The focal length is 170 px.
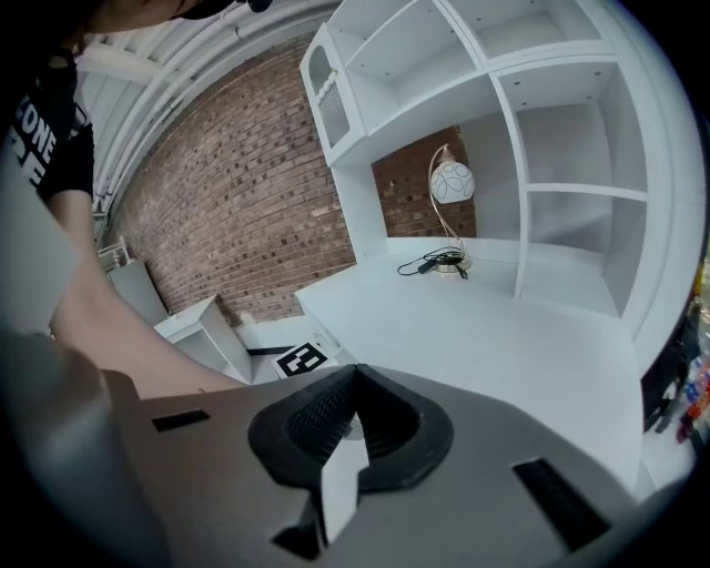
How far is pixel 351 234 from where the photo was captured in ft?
2.73

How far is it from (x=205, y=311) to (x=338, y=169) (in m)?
1.40

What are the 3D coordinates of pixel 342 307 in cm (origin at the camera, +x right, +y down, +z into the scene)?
(-4.2, 8.0, 51.6)

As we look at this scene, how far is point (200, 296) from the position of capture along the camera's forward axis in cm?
140.0

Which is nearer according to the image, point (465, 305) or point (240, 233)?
point (465, 305)

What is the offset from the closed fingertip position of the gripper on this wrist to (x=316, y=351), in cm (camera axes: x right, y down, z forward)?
(-4.3, 3.6, 9.8)

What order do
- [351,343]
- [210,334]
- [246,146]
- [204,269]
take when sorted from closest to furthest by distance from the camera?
[351,343]
[246,146]
[210,334]
[204,269]

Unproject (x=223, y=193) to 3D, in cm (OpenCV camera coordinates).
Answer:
(-101.7, -68.3, 100.2)

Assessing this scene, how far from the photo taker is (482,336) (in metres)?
0.27

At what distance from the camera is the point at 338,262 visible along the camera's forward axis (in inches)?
46.13

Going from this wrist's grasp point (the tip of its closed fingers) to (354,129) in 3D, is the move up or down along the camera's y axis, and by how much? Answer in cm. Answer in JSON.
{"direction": "up", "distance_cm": 59.8}

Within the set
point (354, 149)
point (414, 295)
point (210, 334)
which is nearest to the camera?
point (414, 295)

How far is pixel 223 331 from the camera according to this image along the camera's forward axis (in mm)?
1233

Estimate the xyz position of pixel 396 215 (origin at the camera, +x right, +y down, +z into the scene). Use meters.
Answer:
(0.262, -0.428, 1.019)

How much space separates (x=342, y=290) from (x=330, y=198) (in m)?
0.68

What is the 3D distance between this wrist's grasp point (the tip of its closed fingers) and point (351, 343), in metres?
0.27

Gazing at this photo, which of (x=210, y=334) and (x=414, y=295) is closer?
(x=414, y=295)

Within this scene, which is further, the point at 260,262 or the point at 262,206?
the point at 260,262

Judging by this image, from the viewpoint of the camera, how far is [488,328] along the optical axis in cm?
27.4

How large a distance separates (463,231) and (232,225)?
67.11 inches

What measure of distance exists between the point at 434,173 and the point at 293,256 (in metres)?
1.03

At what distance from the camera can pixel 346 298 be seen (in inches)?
22.22

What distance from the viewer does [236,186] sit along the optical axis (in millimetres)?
984

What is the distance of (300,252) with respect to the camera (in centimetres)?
115.9

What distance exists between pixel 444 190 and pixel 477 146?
2.496ft

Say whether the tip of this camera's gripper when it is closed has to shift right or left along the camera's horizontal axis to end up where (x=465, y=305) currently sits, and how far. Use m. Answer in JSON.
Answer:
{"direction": "right", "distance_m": 0.272}

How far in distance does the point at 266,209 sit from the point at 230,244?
46.3 centimetres
